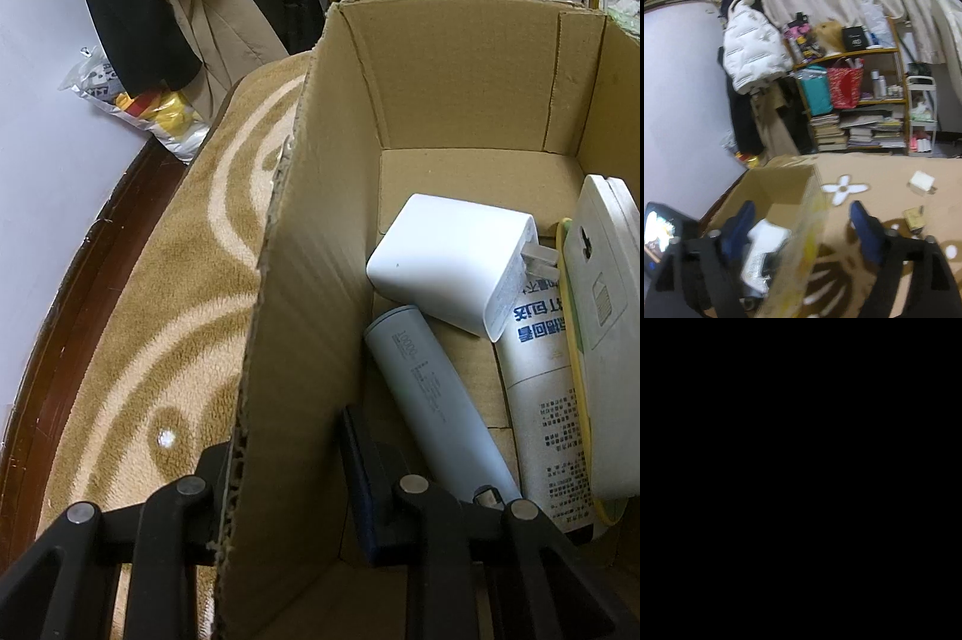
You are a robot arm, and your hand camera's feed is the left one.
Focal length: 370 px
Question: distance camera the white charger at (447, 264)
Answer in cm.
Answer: 13.9cm

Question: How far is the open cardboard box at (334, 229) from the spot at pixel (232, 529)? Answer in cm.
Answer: 9.2cm

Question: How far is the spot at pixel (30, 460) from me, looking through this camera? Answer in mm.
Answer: 751mm

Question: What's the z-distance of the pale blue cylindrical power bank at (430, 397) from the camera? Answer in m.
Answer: 0.132m

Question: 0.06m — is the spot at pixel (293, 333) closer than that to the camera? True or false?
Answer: False

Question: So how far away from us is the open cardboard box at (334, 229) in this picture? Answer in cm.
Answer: 11.7cm

